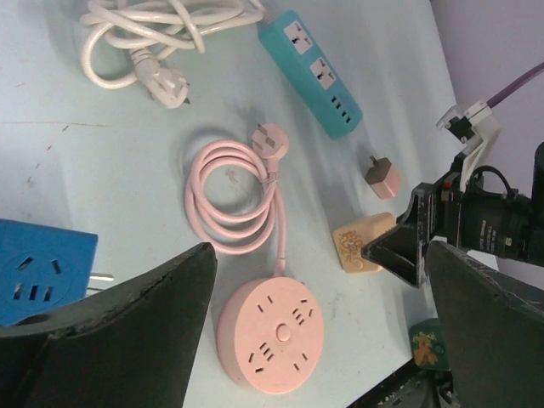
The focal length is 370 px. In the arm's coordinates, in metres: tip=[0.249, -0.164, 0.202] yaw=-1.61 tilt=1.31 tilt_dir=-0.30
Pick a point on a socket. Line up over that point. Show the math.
Socket: at (269, 336)
Where the gripper would land: (148, 285)
Error right in the picture: about 0.098 m
Error up in the picture: about -0.039 m
Picture right, in the arm's axes = (cos(yaw), sin(yaw)) = (cos(-1.61), sin(-1.61)) = (-0.039, -0.999)
Picture up, in the arm's axes = (-sin(yaw), cos(yaw)) = (0.999, -0.039)
Move = error right * picture right + error up * picture up = 0.098 * (-0.039, -0.999) + (-0.039) * (0.999, -0.039) = (-0.043, -0.096) m
Goal = tip + move = (0.249, -0.164) + (-0.043, -0.096) = (0.206, -0.260) m
Length of the move = sqrt((-0.043)^2 + (-0.096)^2) = 0.105 m
Already lined up (within 0.02 m)? 0.105 >= 0.02, so no
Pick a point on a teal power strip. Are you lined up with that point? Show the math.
Teal power strip: at (286, 38)
Where the gripper would land: (148, 285)
Error right in the picture: about 0.099 m
Error up in the picture: about 0.280 m
Picture right, in the arm's axes = (cos(yaw), sin(yaw)) = (cos(-1.61), sin(-1.61)) = (-0.039, -0.999)
Picture up, in the arm's axes = (-sin(yaw), cos(yaw)) = (0.999, -0.039)
Move = error right * picture right + error up * picture up = 0.099 * (-0.039, -0.999) + 0.280 * (0.999, -0.039) = (0.276, -0.110) m
Goal = tip + move = (0.249, -0.164) + (0.276, -0.110) = (0.525, -0.274) m
Length of the move = sqrt(0.276^2 + (-0.110)^2) = 0.297 m
Lined up (within 0.02 m)? 0.297 >= 0.02, so no
